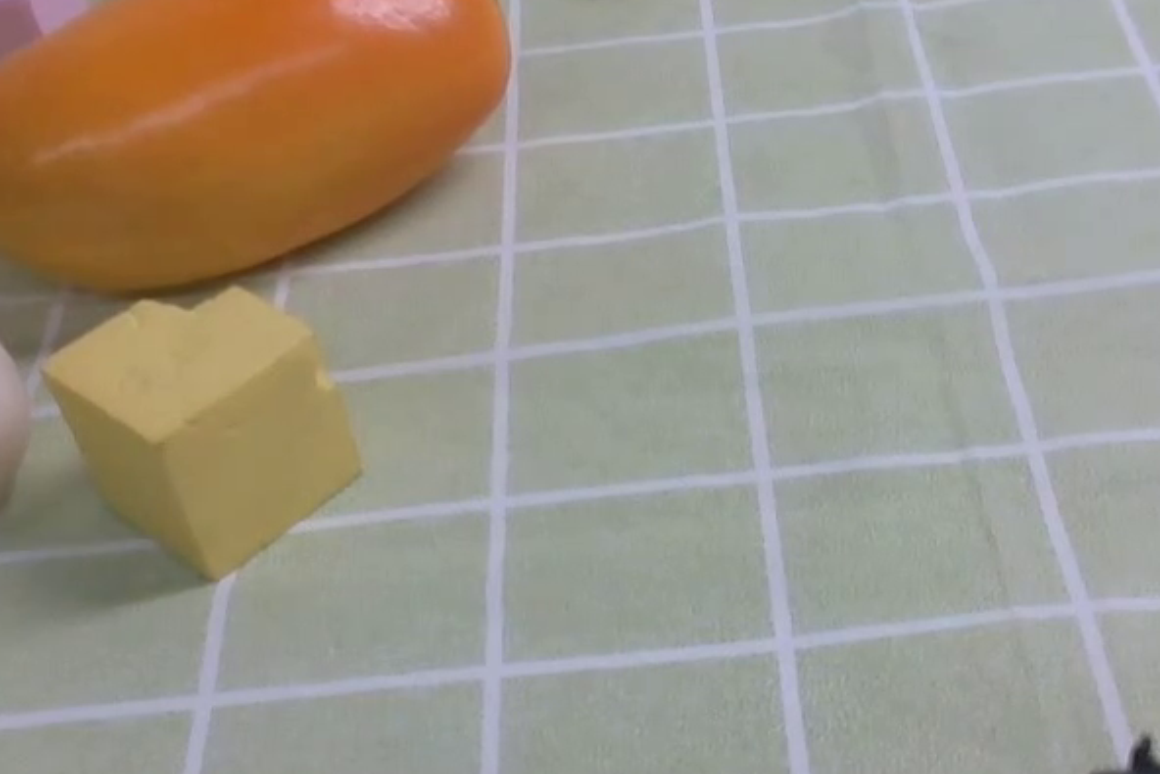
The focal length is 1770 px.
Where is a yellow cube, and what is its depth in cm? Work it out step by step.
Location: (208, 418)
Edges: (139, 302), (279, 535)
Size in pixels = √((279 - 139)² + (535 - 302)²) = 272 px
Real size ≈ 4.7 cm
Distance from the camera = focal length × real size / size in pixels = 1770 × 4.7 / 272 = 30.6 cm
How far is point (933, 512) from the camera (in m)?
0.302
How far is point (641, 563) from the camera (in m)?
0.302
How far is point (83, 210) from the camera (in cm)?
34.9
